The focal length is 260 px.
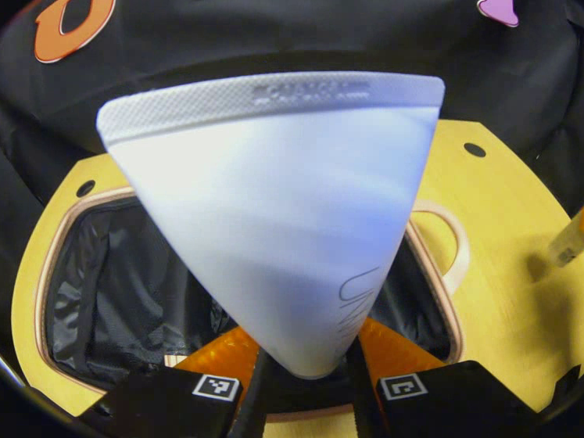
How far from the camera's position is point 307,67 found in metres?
0.376

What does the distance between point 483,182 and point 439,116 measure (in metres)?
0.251

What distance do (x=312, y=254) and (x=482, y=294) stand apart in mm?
281

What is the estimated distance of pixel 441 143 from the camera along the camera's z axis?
1.357ft

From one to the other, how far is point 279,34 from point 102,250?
0.466 meters

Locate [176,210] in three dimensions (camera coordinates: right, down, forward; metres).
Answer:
(-0.023, -0.002, 0.045)

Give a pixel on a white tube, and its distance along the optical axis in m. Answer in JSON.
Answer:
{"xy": [277, 214], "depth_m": 0.047}

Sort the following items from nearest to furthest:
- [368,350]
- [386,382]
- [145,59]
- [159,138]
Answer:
[159,138], [386,382], [368,350], [145,59]

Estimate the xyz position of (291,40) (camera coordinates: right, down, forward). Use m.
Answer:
(-0.011, -0.348, 0.328)

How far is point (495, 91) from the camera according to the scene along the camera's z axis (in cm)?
38.8

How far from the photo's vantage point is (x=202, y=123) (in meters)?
0.036

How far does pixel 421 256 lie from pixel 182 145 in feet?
0.715

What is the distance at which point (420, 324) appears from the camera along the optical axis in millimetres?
188

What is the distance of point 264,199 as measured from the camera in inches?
1.75

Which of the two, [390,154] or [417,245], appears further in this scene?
[417,245]

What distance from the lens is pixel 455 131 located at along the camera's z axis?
444 mm

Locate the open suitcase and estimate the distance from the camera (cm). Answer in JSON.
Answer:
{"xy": [129, 301], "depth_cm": 22.1}

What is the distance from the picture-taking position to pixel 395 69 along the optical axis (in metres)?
0.375

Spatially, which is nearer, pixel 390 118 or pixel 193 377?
pixel 390 118
